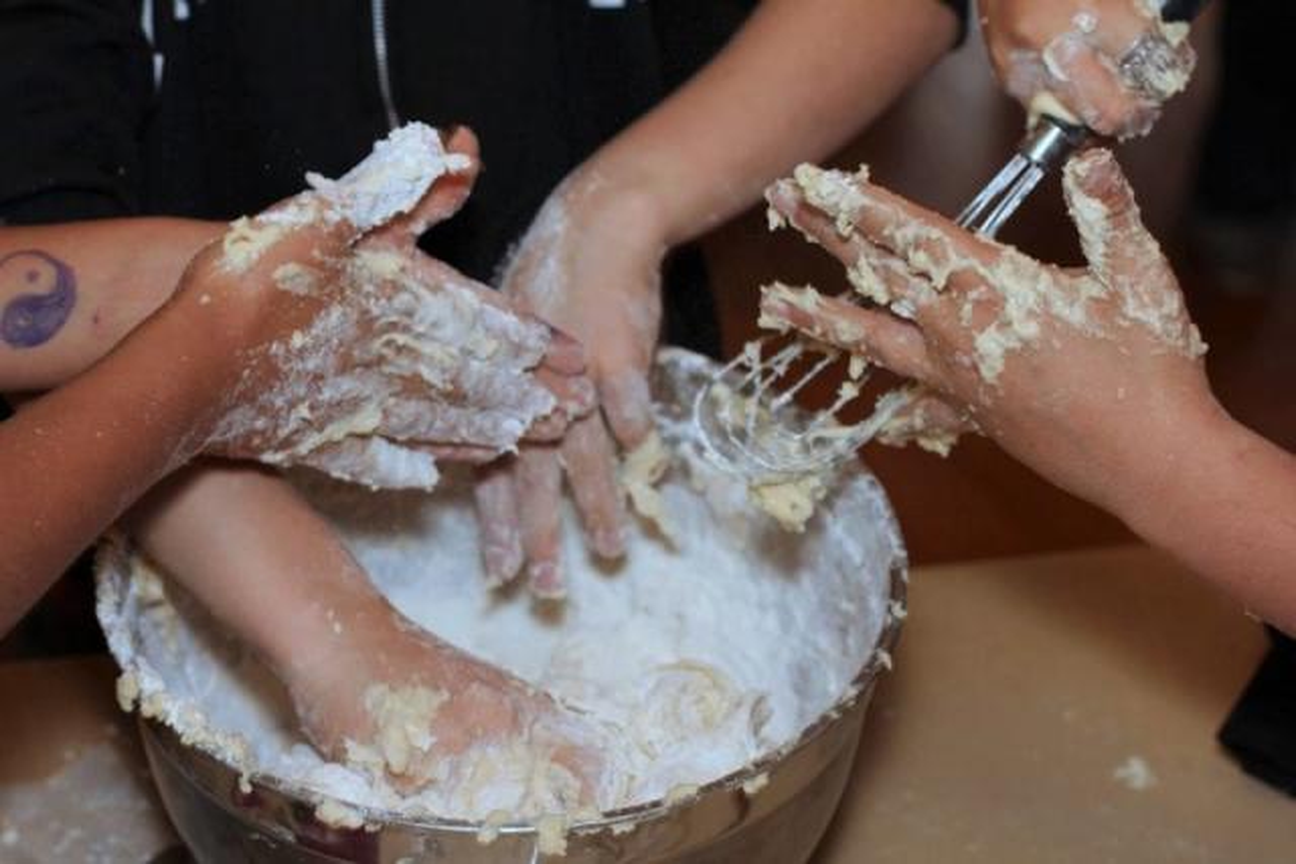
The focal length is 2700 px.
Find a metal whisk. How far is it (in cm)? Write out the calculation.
Position in the image: (790, 365)
Edges: (721, 466), (1086, 130)
Span in the image = sqrt((1086 - 721)^2 + (466 - 130)^2) = 496 px
True span ≈ 18.0 cm
Distance from the camera = focal length * true span / span in the image = 2700 * 18.0 / 496 = 98.0 cm
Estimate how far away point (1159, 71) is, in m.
0.832
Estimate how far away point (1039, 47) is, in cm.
85.0
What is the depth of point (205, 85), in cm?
102.9
